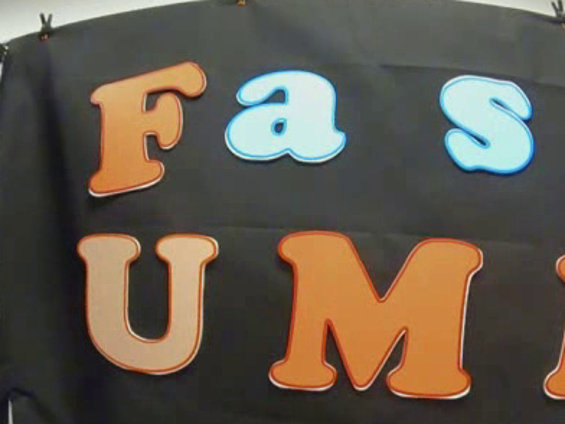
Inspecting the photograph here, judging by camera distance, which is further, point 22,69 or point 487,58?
point 22,69

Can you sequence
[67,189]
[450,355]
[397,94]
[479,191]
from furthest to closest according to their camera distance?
[67,189], [397,94], [479,191], [450,355]

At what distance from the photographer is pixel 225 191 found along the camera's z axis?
2.908ft

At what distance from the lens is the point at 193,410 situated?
78.4cm

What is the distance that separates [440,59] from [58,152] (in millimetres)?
888

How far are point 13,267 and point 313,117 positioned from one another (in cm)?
75.9

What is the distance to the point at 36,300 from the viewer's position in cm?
90.8

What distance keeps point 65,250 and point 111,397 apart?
38.4 centimetres

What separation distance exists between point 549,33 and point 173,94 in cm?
88.4

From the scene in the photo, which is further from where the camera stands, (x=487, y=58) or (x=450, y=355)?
(x=487, y=58)

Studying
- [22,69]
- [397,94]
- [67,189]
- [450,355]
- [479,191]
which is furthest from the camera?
[22,69]

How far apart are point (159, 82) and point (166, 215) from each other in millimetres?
361

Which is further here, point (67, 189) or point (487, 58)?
point (67, 189)

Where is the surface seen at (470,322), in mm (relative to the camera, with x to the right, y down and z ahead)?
(333, 202, 737)

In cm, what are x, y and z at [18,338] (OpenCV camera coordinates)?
(-60.0, 30.6, 88.4)

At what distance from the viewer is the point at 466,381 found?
2.323 feet

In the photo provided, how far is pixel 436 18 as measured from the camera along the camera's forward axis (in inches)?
36.27

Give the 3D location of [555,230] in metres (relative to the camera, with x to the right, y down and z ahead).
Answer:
(0.508, 0.012, 0.752)

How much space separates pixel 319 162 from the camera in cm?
86.8

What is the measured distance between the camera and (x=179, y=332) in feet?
2.723

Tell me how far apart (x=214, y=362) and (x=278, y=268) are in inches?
9.17

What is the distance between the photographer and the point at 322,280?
80.2 cm

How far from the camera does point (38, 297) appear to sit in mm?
910
